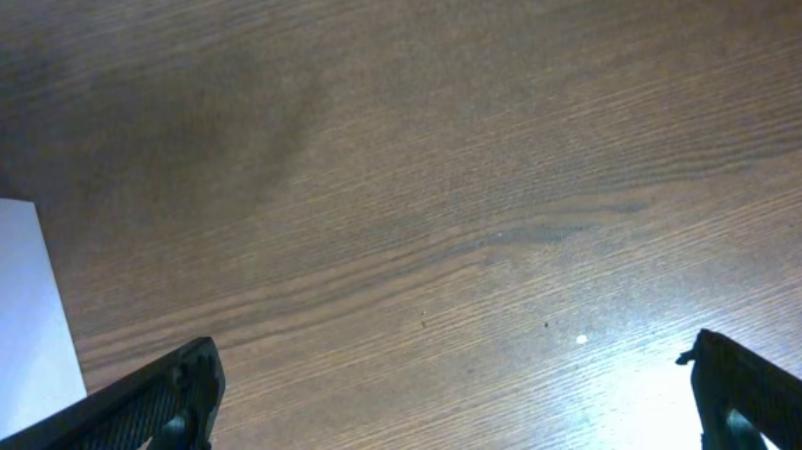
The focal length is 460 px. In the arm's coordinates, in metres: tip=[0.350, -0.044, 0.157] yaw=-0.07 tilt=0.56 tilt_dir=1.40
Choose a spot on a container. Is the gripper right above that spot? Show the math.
Container: pixel (24, 312)
Where the gripper would land: (423, 294)
Offset right in the image ≈ -0.195 m
Offset up in the image ≈ -0.008 m
Image right, in the arm's axes = (cos(yaw), sin(yaw)) = (cos(-0.07), sin(-0.07)) = (0.998, -0.070)
Image up, in the arm's axes = (-sin(yaw), cos(yaw)) = (0.070, 0.998)
Move = offset right × image right + offset up × image up = -0.195 × (0.998, -0.070) + (-0.008) × (0.070, 0.998) = (-0.195, 0.006) m
Goal = tip + move = (0.350, -0.044) + (-0.195, 0.006) = (0.155, -0.038) m
Distance to move = √((-0.195)² + 0.006²) = 0.195 m
Lined up (within 0.02 m)? 0.195 ≥ 0.02, so no
